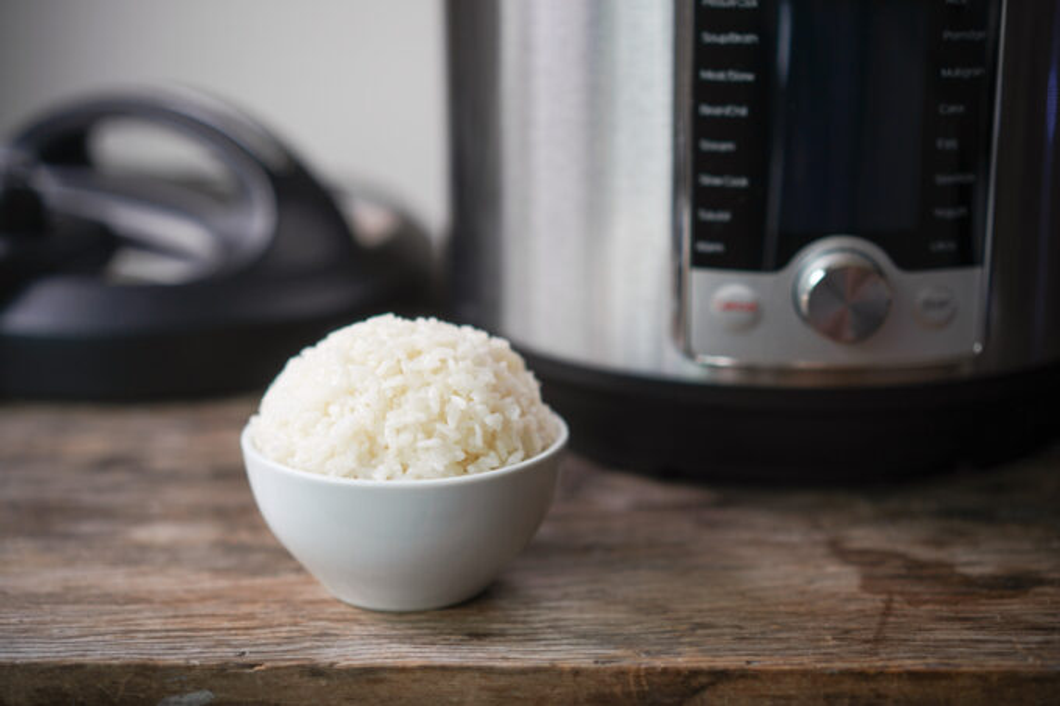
- Let's figure out how wide the metal dial is.
- 3.4 cm
- Before I go further, how long is the mound of rice located at (402, 402)?
- 9.1 cm
- Work out how long the bowl rim is.
- 10.0 cm
- Tell me which of the white ceramic bowl located at (406, 529) and the metal dial sits nearer to the lens.
- The white ceramic bowl
- How far should the jaws open to grab the bowl of rice located at (406, 462)?
- 9.7 cm
- At what distance from the camera does the bowl of rice located at (406, 462) appear?
- 49.4 cm
- What's the camera's distance to the bowl rim?
- 48.7 cm
- Calculate the distance from the mound of rice located at (402, 402) to the bowl rim located at (399, 483).
- 2.6 cm
